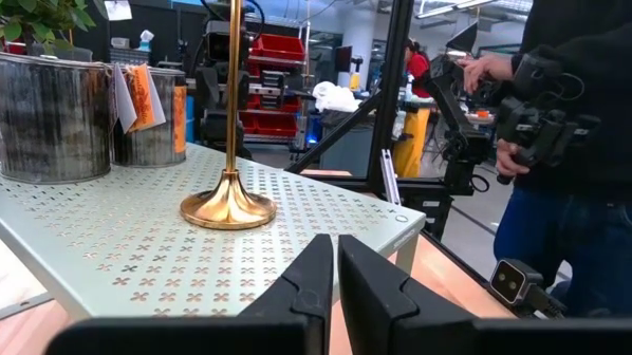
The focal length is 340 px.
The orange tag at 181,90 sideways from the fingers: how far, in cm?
left: 13.4cm

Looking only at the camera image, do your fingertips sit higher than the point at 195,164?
no

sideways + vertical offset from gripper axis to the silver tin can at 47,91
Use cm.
left: 19.9cm, up: 4.1cm

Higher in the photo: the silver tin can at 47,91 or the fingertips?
the silver tin can at 47,91

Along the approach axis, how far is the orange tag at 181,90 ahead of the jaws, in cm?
25.6cm

